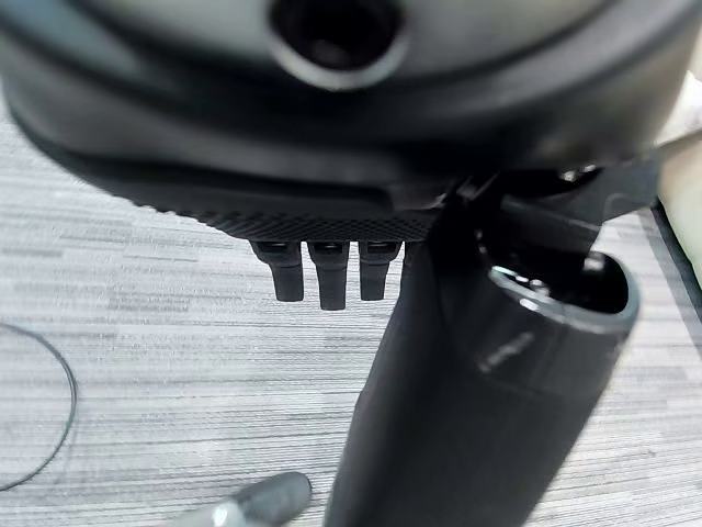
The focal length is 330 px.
### Work out how far the spot at (x=547, y=215) is from the camera's viewpoint. Give it in cm.
6.4 centimeters

### I'd like the distance from the camera to the spot at (x=125, y=436). Give it in cm.
56.6 centimeters

### What's the distance from my viewpoint to the spot at (x=444, y=320) (cm)?
6.4 centimeters

### What depth does the camera see the spot at (x=386, y=191) at (cm)?
6.5 centimeters

### From the camera's point of view, is the spot at (x=194, y=266) more than 160 centimeters away? Return a boolean.
false

